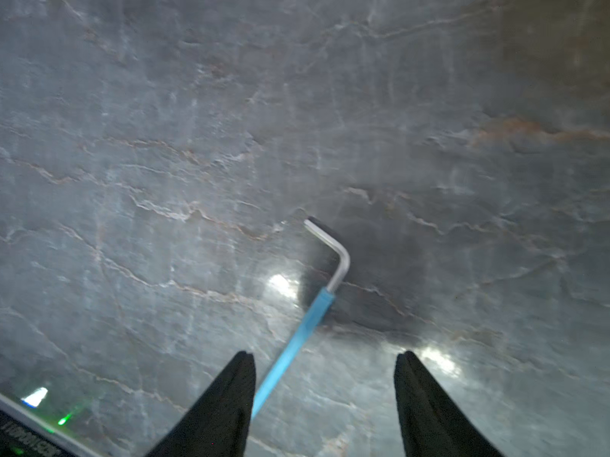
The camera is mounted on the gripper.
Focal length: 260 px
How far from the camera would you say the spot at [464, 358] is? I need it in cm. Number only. 11.2
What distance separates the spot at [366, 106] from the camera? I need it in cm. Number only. 10.8
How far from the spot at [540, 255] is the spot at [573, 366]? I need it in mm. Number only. 47
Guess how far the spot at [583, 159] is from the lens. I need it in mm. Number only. 92
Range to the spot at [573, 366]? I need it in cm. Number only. 10.2
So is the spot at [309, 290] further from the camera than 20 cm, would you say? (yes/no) No.
